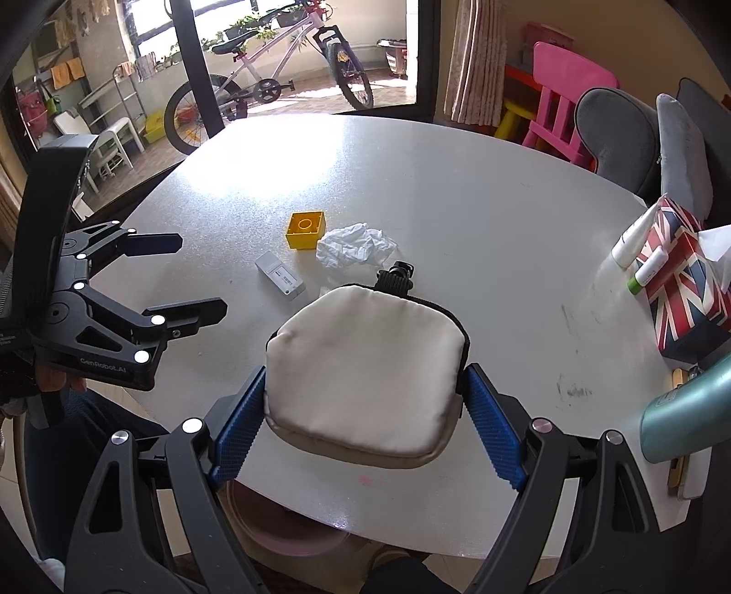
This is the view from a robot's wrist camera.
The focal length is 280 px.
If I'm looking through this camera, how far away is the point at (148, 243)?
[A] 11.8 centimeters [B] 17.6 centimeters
[B] 17.6 centimeters
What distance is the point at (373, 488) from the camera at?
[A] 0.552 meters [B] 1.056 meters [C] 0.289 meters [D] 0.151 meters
[D] 0.151 meters
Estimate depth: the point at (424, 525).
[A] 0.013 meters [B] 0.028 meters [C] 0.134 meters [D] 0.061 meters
[C] 0.134 meters
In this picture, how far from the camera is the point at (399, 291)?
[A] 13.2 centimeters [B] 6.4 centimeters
[A] 13.2 centimeters
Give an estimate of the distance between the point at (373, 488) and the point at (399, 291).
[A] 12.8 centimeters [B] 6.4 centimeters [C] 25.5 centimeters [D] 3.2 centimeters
[A] 12.8 centimeters
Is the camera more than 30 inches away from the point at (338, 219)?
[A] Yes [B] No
[B] No
